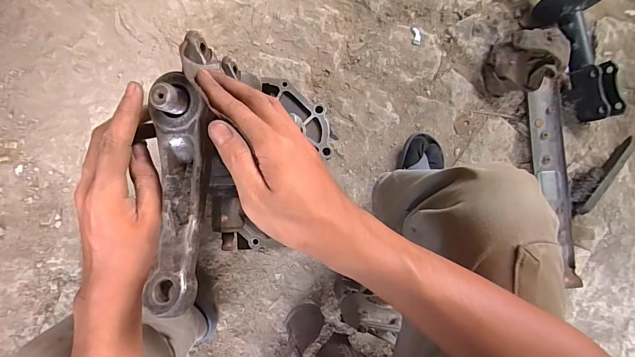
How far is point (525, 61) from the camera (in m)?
0.746
